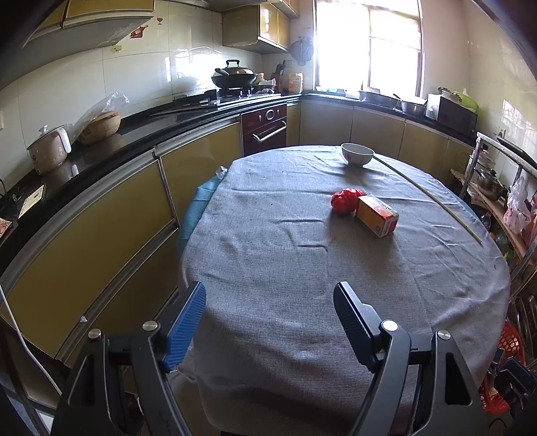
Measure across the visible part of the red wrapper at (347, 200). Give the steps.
Real size: about 5.3 cm
Edges: (347, 214), (348, 188)
Size in the image = sqrt((348 - 347)^2 + (214 - 188)^2) = 26 px
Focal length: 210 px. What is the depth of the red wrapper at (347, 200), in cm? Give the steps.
Depth = focal length * real size / size in the image = 210 * 5.3 / 26 = 42.8 cm
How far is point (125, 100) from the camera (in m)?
0.554
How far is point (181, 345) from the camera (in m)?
0.072
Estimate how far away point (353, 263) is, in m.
0.317
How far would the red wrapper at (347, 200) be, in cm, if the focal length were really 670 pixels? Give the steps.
Depth = focal length * real size / size in the image = 670 * 5.3 / 26 = 136.6 cm
